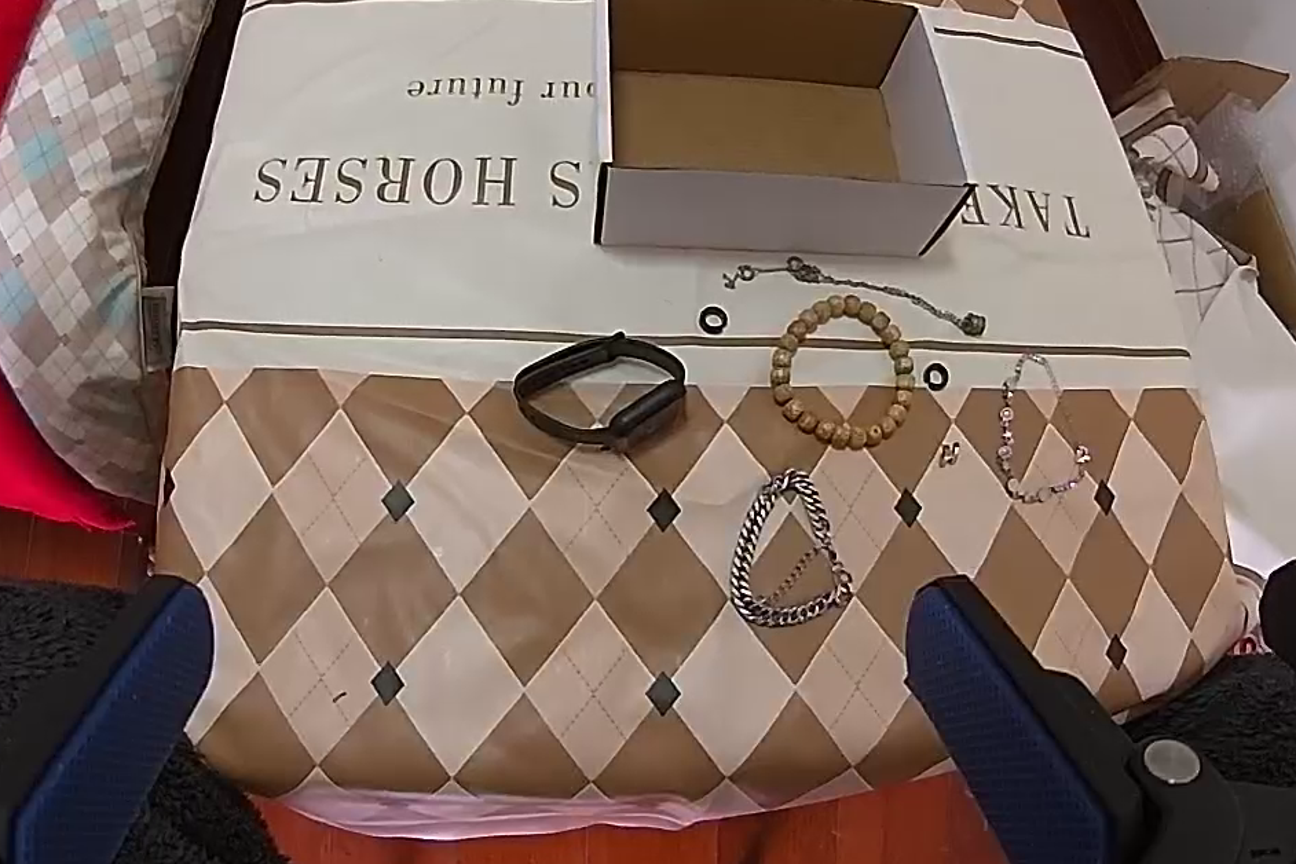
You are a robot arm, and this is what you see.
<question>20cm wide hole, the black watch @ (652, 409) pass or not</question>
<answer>yes</answer>
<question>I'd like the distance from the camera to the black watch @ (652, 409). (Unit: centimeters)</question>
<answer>about 37.7cm</answer>
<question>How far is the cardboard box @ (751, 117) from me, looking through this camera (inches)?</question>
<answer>about 17.9in</answer>
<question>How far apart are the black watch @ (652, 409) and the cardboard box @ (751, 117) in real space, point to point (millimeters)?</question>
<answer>about 186mm</answer>
